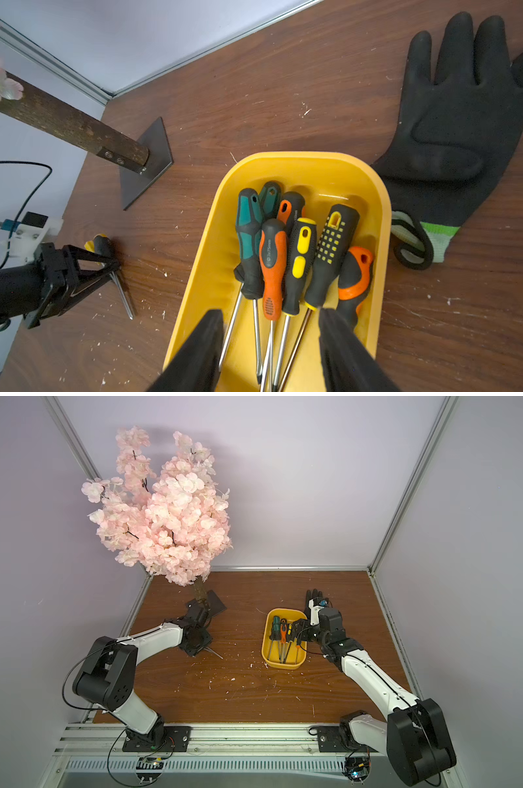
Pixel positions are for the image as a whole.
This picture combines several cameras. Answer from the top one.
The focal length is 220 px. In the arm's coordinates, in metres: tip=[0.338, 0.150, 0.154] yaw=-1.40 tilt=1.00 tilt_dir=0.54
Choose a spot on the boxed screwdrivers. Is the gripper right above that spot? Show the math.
Boxed screwdrivers: pixel (273, 257)
Going straight down, the gripper lands at: (340, 316)
Error right in the picture ≈ -0.041 m
Error up in the picture ≈ 0.044 m
Picture right, in the arm's axes = (cos(yaw), sin(yaw)) = (cos(-1.40), sin(-1.40)) = (0.170, -0.985)
Picture up, in the arm's axes = (-sin(yaw), cos(yaw)) = (0.985, 0.170)
Move = error right × picture right + error up × picture up = -0.041 × (0.170, -0.985) + 0.044 × (0.985, 0.170) = (0.036, 0.048) m
Goal = tip + move = (0.338, 0.150) + (0.036, 0.048) = (0.374, 0.198) m
Distance to move = √(0.036² + 0.048²) = 0.060 m
Lined up (within 0.02 m)? 0.060 ≥ 0.02, so no
